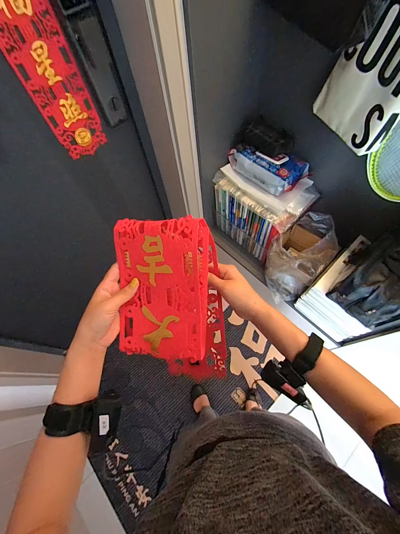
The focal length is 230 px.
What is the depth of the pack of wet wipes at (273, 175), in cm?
85.9
